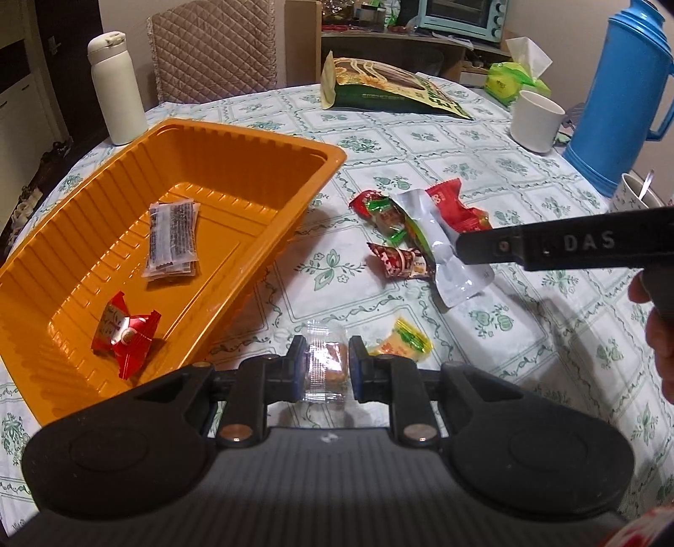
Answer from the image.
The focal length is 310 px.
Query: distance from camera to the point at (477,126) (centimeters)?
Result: 43.8cm
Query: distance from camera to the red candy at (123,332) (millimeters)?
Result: 164mm
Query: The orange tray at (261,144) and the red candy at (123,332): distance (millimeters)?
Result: 185mm
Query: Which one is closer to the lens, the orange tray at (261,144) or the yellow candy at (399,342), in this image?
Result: The yellow candy
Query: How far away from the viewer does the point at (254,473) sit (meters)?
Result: 0.048m
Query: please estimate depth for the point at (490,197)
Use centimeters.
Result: 31.1cm
